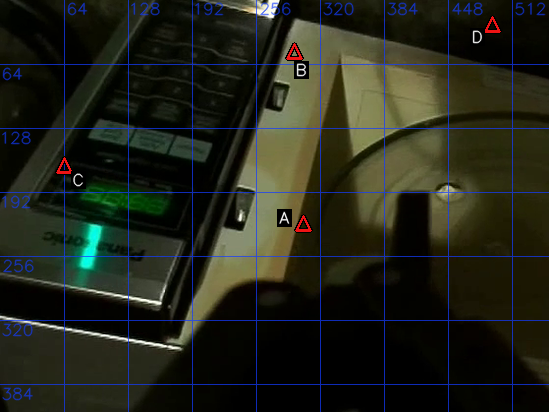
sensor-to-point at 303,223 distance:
441 millimeters
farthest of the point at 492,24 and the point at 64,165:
The point at 492,24
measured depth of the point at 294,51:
528 millimeters
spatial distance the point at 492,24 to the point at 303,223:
235 millimeters
